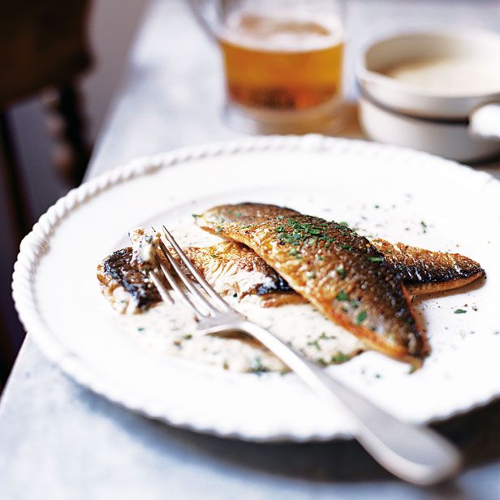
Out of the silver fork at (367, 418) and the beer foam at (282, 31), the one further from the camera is the beer foam.
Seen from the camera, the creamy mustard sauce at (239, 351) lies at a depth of forty-four centimetres.
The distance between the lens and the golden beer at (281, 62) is sixty-five centimetres.
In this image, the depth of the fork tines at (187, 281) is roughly forty-seven centimetres.
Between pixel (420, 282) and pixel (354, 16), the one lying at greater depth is pixel (354, 16).
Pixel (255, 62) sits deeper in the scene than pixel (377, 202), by ten centimetres.
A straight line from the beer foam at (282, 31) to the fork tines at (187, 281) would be twenty-five centimetres long.
